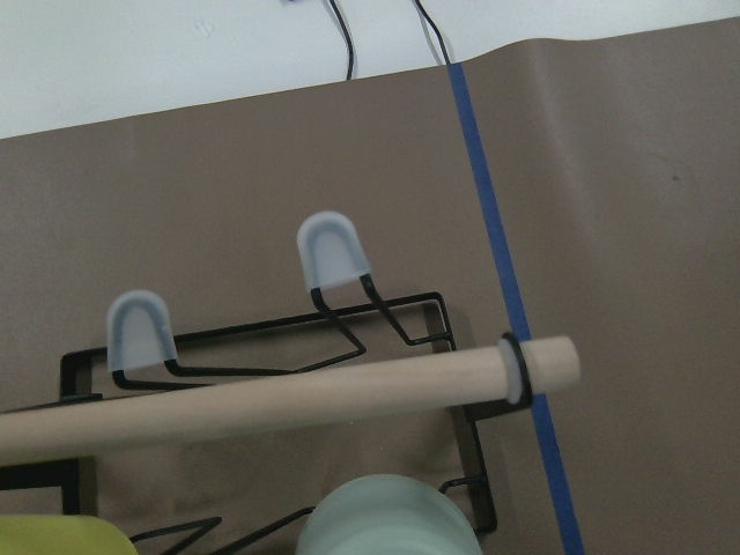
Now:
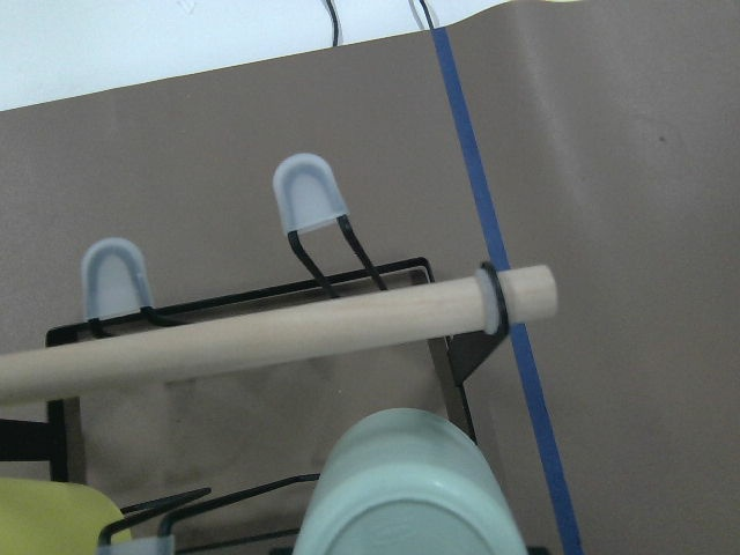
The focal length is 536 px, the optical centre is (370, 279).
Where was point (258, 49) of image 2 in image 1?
[274, 73]
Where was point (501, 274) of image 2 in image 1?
[524, 346]
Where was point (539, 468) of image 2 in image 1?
[548, 508]
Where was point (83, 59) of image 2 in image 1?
[101, 79]
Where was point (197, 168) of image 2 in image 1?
[213, 196]
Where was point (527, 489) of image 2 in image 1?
[536, 529]
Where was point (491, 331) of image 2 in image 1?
[514, 401]
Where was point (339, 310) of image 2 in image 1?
[363, 377]
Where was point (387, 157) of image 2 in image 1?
[402, 190]
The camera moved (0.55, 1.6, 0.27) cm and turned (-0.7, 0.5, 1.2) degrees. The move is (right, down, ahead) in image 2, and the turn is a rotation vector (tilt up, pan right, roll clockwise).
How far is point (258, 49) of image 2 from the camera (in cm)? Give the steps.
Match in image 1: (274, 73)
Lens distortion: small
Without the rotation = (274, 73) rotated by (0.7, -0.5, -1.2) degrees = (264, 67)
Parallax in y = 67 - 49 = 18 px
Pixels from centre = 67 - 279 = -212 px
Depth = (focal length × move down - pixels from centre × move ahead) / parallax = (536 × 1.6 - (-212) × 0.27) / 18 = (857.6 - (-57.24)) / 18 = 914.84 / 18 = 50.8 cm
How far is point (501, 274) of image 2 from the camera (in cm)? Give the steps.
Match in image 1: (524, 346)
Lens distortion: small
Without the rotation = (524, 346) rotated by (0.7, -0.5, -1.2) degrees = (520, 336)
Parallax in y = 336 - 274 = 62 px
Pixels from centre = 336 - 279 = 57 px
Depth = (focal length × move down - pixels from centre × move ahead) / parallax = (536 × 1.6 - 57 × 0.27) / 62 = (857.6 - 15.39) / 62 = 842.21 / 62 = 13.6 cm
